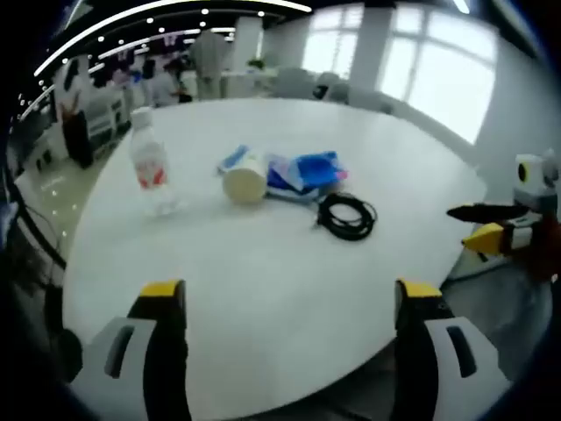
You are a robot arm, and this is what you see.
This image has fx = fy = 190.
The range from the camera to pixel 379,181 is 0.453 metres.
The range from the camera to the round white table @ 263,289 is 0.211 metres.
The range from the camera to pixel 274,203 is 0.327 metres.
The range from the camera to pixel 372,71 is 2.201 metres.
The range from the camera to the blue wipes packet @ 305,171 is 0.346 metres.
